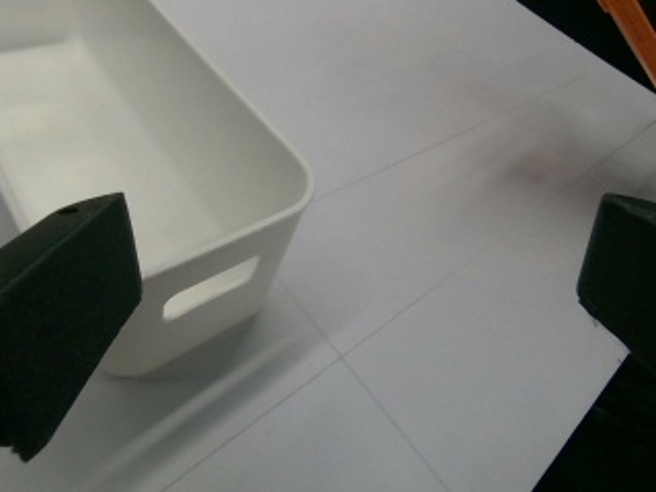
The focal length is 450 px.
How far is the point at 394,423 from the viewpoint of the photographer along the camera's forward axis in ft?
0.725

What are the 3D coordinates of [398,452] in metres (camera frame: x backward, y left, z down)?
(-0.213, -0.034, 0.099)

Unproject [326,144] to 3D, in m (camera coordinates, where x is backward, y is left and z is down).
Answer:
(-0.332, 0.001, -0.076)

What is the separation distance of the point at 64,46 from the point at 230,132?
20.5 centimetres

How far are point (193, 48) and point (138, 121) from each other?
0.109 meters

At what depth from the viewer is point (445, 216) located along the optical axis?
319 millimetres

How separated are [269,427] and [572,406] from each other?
0.174m

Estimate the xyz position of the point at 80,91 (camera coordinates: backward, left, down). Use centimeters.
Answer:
(-29.7, 16.5, -10.4)

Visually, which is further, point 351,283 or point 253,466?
point 351,283

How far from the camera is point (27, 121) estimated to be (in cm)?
27.1

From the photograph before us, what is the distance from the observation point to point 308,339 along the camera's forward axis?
0.773 ft

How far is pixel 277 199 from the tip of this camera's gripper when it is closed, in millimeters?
97

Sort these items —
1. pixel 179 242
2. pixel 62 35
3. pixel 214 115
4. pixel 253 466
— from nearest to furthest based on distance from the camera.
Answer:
1. pixel 253 466
2. pixel 214 115
3. pixel 179 242
4. pixel 62 35

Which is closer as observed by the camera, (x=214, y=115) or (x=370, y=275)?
(x=214, y=115)

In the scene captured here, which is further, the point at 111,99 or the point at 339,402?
the point at 111,99

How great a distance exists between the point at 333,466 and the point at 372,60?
1.159 ft

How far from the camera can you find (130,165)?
271mm

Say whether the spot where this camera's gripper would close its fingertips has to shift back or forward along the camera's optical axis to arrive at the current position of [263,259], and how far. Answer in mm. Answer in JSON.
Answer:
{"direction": "forward", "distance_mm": 71}

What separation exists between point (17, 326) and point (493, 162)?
369mm

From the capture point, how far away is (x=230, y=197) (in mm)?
236

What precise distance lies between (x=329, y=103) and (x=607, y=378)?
10.91 inches

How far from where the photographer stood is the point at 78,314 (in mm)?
71

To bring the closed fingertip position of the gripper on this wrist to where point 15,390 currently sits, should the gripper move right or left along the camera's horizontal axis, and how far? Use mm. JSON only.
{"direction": "left", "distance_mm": 47}

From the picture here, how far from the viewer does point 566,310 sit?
0.295 meters

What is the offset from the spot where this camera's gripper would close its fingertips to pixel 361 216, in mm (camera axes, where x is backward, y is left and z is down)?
(-190, -17, -15)

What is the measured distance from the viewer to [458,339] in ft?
0.852

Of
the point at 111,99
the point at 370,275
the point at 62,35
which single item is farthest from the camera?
the point at 62,35
